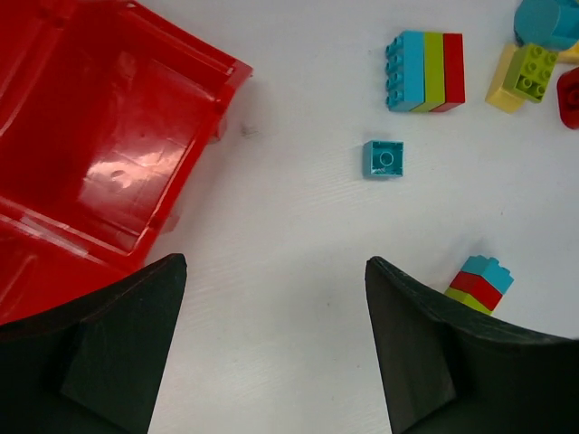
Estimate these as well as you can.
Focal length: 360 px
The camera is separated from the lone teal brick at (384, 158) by 33.0 centimeters.
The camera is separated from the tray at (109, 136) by 29.8 centimeters.
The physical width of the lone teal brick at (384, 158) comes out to 3.6 centimeters.
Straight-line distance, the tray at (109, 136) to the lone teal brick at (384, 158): 24.4 centimeters.
